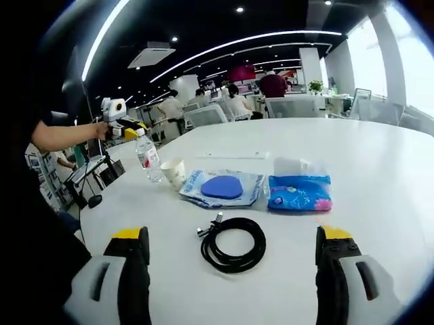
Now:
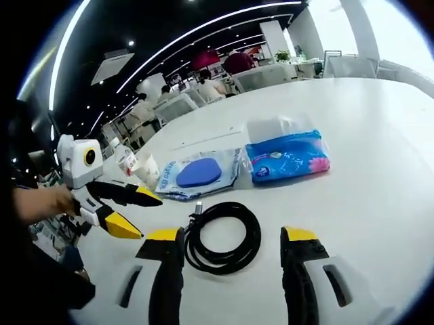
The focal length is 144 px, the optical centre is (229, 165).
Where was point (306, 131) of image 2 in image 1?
[319, 175]
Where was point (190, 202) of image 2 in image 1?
[210, 210]
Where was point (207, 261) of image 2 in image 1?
[217, 260]
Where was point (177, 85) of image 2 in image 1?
[209, 91]
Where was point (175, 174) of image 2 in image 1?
[200, 182]
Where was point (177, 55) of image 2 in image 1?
[215, 61]
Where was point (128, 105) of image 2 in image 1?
[157, 97]
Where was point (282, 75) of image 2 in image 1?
[311, 106]
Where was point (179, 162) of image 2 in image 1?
[205, 172]
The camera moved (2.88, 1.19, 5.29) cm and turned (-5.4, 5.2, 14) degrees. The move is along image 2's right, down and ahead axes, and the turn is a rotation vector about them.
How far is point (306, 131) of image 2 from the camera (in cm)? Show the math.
Match in image 1: (319, 175)
Lens distortion: too large to triangulate
Depth by eye ≈ 21.6 cm
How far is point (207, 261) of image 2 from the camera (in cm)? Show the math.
Match in image 1: (217, 260)
Lens distortion: too large to triangulate
Depth by eye ≈ 16.6 cm
